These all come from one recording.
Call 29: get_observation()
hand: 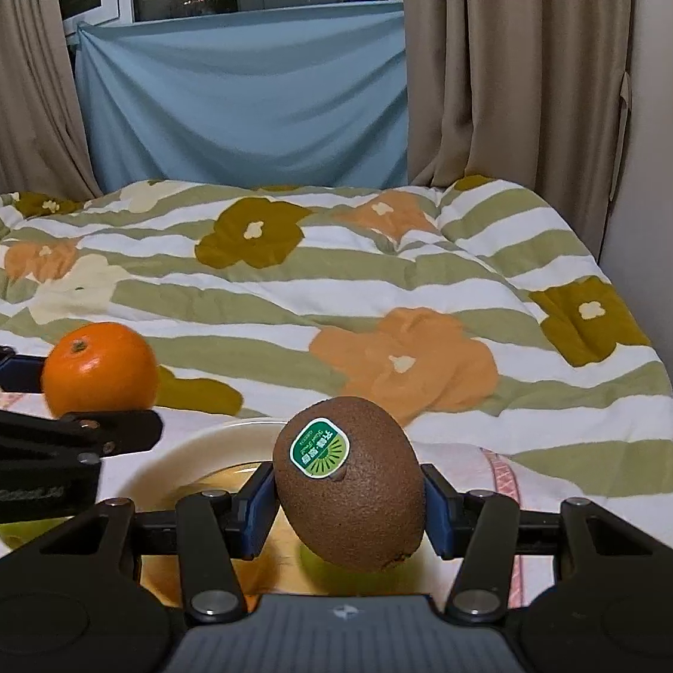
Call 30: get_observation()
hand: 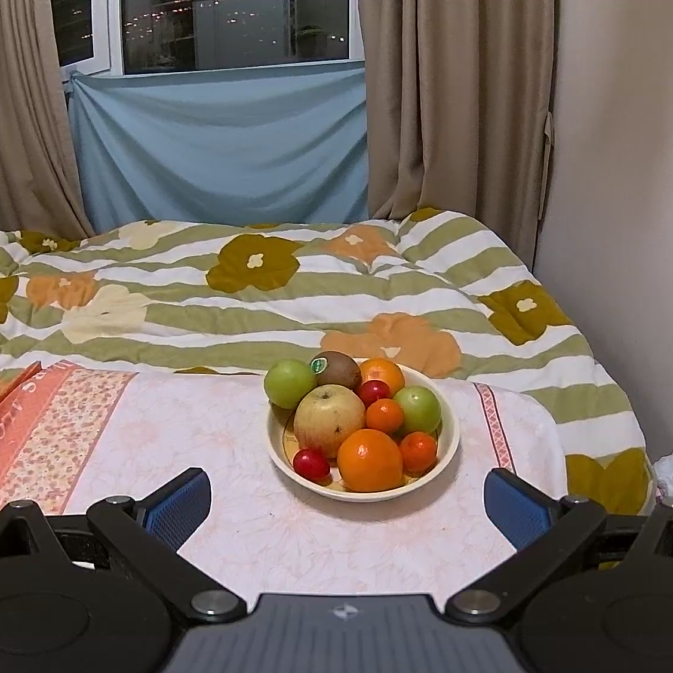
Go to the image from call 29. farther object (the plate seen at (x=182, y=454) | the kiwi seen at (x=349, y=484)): plate
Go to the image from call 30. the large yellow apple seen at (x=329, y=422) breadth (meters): 0.076
